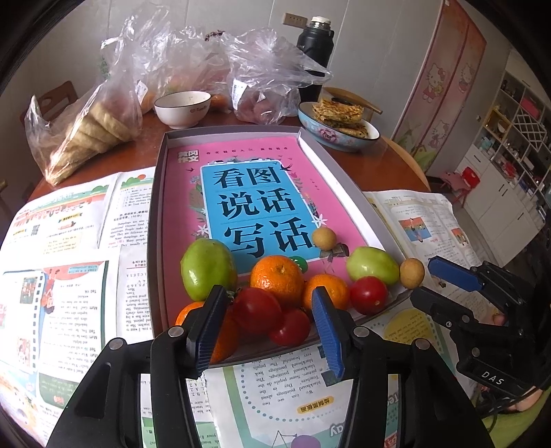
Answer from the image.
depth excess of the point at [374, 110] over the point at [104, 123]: 77 centimeters.
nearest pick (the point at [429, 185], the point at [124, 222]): The point at [124, 222].
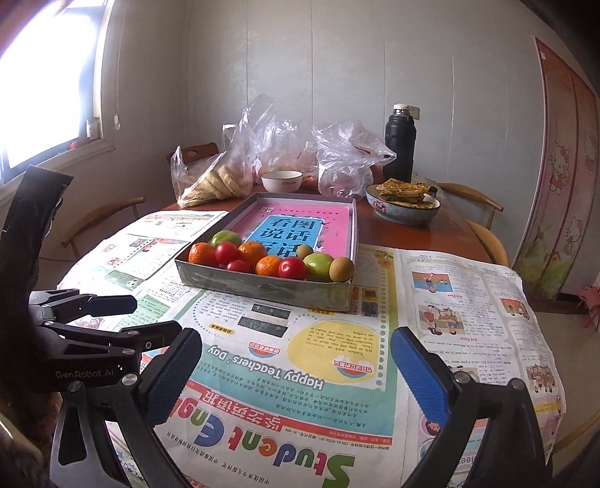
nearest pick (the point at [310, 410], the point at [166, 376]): The point at [166, 376].
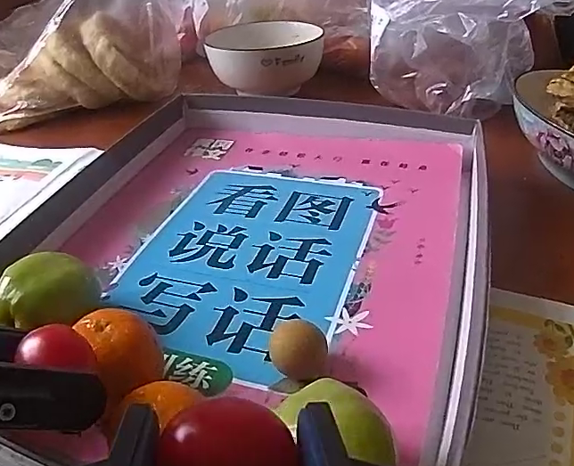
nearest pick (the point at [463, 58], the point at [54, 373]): The point at [54, 373].
